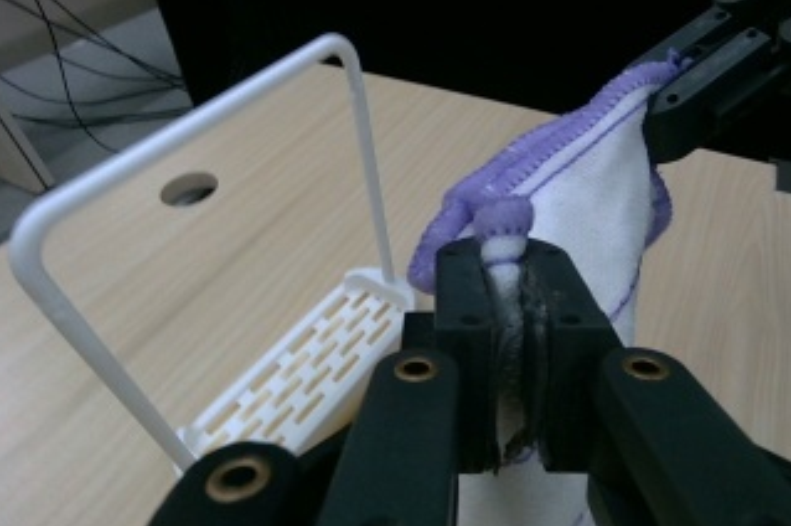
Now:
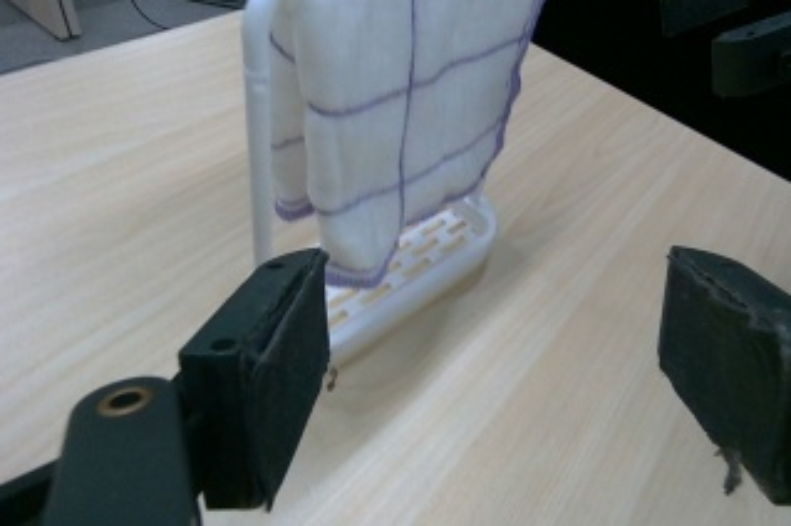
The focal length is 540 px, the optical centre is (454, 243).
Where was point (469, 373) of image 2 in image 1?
hidden
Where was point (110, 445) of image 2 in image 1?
on the gripper
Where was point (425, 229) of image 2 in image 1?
[350, 323]
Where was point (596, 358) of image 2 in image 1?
hidden
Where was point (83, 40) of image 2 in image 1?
[58, 188]
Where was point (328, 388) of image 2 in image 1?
hidden
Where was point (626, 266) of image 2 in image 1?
hidden
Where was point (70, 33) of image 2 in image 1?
[45, 185]
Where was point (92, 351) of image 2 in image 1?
out of view
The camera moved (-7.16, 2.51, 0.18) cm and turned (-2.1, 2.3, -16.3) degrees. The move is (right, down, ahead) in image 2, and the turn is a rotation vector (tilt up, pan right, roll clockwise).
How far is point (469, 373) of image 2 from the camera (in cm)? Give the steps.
Match in image 1: hidden, so can't triangulate
Depth: about 29.4 cm
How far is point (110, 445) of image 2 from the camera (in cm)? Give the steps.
Match in image 1: it moves with the camera, so can't triangulate
Depth: about 5.6 cm
